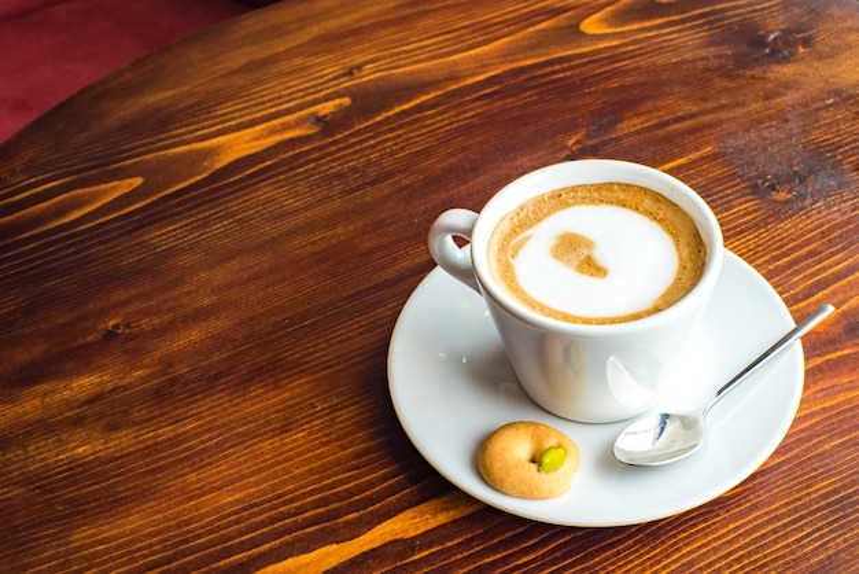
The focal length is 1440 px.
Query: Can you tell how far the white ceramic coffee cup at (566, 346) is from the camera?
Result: In this image, the depth of the white ceramic coffee cup at (566, 346) is roughly 494 millimetres.
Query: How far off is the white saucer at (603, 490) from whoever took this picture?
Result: The white saucer at (603, 490) lies at roughly 495 millimetres from the camera.
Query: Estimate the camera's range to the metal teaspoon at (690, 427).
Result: In camera coordinates, the metal teaspoon at (690, 427) has a depth of 509 millimetres.
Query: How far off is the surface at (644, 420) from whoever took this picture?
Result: Looking through the camera, the surface at (644, 420) is about 519 millimetres away.
